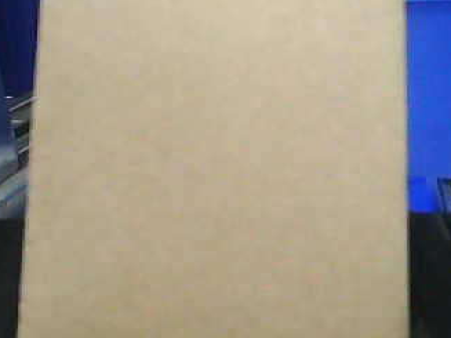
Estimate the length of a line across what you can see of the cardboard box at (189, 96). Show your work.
Actual span: about 4.6 cm
Opposite edges: (36, 96), (404, 96)
Apparent span = 404 - 36 = 368 px
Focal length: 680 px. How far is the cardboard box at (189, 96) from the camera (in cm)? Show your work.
Depth = focal length * actual span / apparent span = 680 * 4.6 / 368 = 8.5 cm
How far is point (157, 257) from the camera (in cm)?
8.6
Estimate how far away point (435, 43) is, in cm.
55.6
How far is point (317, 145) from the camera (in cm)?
8.5
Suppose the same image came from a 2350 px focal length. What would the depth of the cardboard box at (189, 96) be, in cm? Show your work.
Depth = focal length * actual span / apparent span = 2350 * 4.6 / 368 = 29.4 cm
